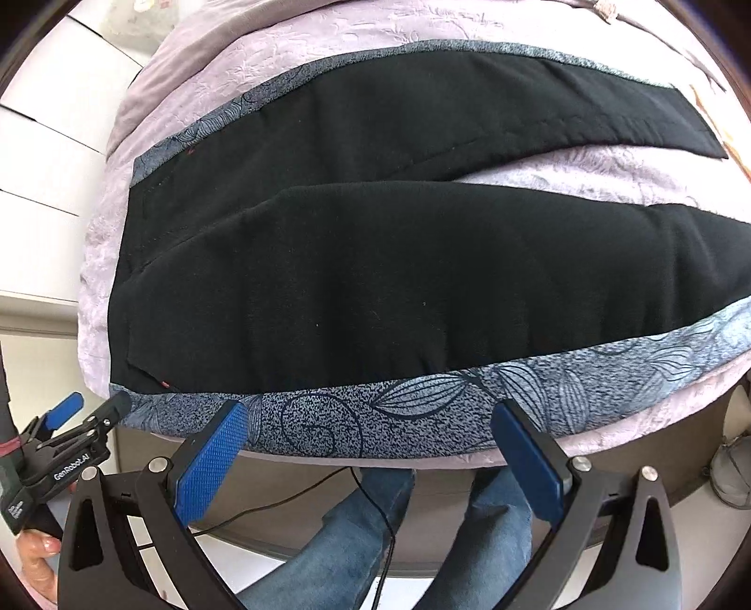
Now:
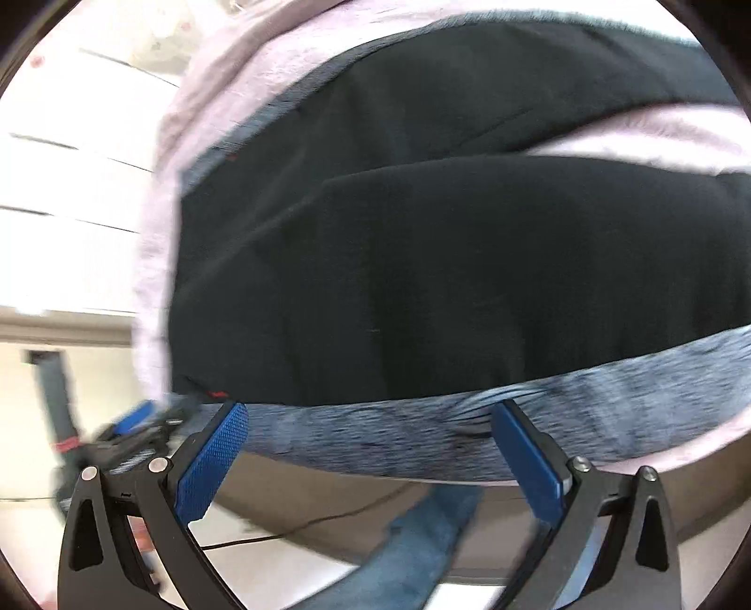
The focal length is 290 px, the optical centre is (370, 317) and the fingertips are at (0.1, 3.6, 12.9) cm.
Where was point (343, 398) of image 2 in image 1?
[290, 385]
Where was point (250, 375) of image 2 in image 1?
[199, 364]
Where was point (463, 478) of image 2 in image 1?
[397, 456]
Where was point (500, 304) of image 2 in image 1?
[429, 307]
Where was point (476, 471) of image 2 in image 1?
[408, 449]
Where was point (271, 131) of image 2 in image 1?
[231, 129]
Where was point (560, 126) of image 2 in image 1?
[500, 158]
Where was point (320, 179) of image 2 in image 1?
[276, 184]
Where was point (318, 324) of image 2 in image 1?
[267, 318]
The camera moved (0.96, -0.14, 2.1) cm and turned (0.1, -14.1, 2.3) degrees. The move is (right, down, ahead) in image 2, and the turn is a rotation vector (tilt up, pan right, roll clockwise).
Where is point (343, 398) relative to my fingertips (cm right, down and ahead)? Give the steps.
Match in image 1: (290, 385)
Lens distortion: too large to triangulate
Depth by eye ~ 15.5 cm
Right of the camera ~ -1.5 cm
Down from the camera ~ 4.5 cm
Offset = (right, down, depth) - fingertips = (-1.5, 4.5, 15.5) - (0.1, 3.6, 12.9) = (-1.6, 0.9, 2.6) cm
Between the fingers? no
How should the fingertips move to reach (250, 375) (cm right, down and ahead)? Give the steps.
Match in image 1: (199, 364)
Lens distortion: too large to triangulate
Depth by eye ~ 19.7 cm
Right of the camera ~ -8.8 cm
Down from the camera ~ 4.3 cm
Offset = (right, down, depth) - fingertips = (-8.8, 4.3, 19.7) - (0.1, 3.6, 12.9) = (-8.9, 0.7, 6.8) cm
Between the fingers? no
